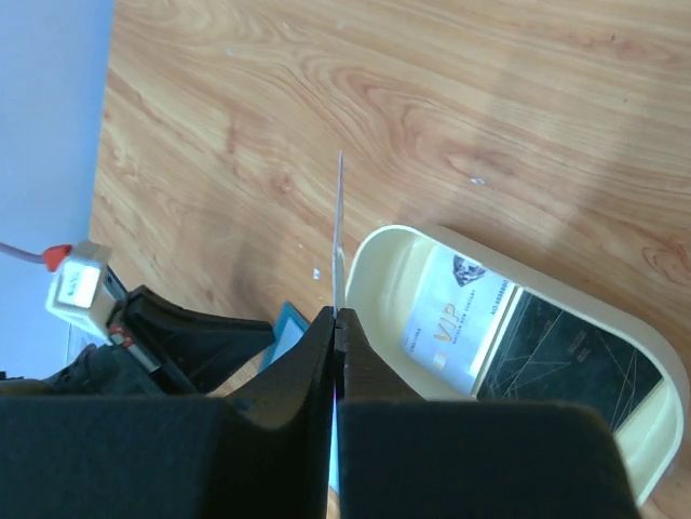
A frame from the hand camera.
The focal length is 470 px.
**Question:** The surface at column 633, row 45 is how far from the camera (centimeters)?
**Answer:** That's 22.0 cm.

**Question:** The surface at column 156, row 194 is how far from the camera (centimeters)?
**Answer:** That's 57.6 cm.

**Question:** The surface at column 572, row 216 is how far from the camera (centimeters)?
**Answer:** That's 24.5 cm.

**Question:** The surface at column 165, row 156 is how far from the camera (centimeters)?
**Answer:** That's 55.0 cm.

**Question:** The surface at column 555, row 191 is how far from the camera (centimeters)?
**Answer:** That's 25.1 cm.

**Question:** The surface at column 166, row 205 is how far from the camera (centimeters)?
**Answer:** That's 55.8 cm.

